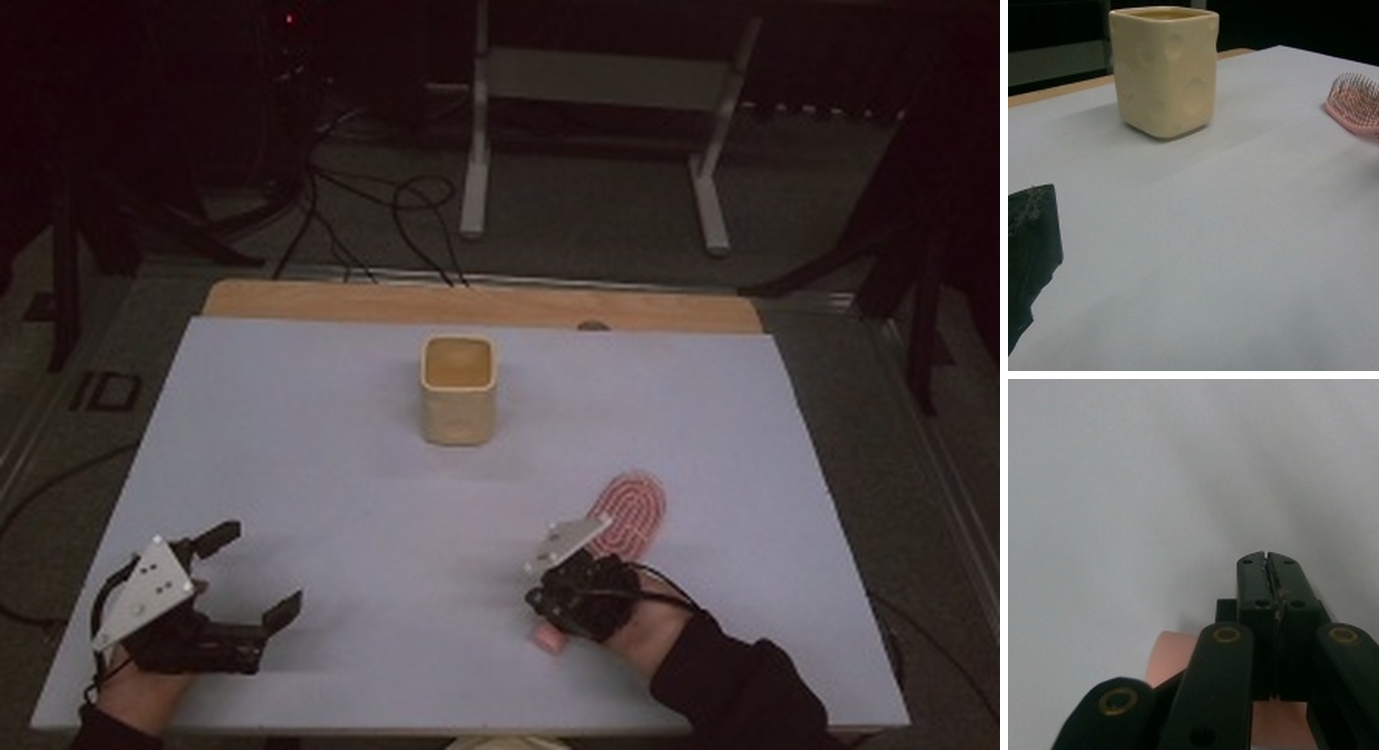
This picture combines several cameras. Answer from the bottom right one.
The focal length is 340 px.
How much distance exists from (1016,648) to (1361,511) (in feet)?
0.44

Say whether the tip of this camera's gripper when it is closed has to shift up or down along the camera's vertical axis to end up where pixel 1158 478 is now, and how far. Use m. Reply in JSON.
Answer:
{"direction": "up", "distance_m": 0.040}

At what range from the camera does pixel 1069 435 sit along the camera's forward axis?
0.459ft

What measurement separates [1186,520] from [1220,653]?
70mm

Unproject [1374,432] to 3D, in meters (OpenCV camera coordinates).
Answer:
(0.073, -0.054, 0.128)

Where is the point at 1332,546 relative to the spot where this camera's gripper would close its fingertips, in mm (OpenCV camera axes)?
(30, -13, 9)

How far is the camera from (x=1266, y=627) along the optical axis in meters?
0.07

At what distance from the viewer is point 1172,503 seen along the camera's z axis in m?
0.13

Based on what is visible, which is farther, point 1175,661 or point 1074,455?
point 1074,455

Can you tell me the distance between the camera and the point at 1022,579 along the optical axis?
128 millimetres

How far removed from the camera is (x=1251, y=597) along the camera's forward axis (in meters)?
0.08

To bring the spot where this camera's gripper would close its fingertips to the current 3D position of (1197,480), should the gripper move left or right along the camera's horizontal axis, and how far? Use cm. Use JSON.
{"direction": "left", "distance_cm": 2.0}

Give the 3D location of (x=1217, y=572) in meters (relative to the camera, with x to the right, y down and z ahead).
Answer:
(0.009, 0.003, 0.122)

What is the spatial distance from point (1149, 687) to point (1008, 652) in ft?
0.27

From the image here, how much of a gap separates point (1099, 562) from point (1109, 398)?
0.07 meters

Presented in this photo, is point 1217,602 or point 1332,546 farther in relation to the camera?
point 1332,546

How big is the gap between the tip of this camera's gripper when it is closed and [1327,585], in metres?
0.03

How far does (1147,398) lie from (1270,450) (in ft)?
0.18

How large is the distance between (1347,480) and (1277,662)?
3.35 inches

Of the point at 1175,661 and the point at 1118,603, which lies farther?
the point at 1118,603

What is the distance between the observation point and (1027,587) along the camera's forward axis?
12.7 cm

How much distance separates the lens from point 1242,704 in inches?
2.05

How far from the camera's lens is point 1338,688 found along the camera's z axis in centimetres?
5.8

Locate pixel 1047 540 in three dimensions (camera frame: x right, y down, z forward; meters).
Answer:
(-0.053, -0.009, 0.131)

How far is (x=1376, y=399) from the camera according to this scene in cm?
13.1
